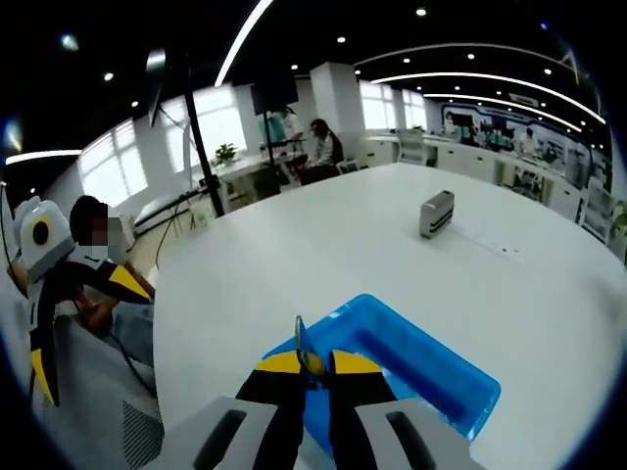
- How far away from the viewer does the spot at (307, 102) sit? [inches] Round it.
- 148in.
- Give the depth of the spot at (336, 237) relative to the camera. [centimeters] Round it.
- 40cm.
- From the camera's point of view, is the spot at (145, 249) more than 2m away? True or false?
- True.
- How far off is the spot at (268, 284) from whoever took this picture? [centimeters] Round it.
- 31cm.
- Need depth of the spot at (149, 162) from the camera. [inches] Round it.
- 107in.
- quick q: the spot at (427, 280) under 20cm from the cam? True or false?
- False.
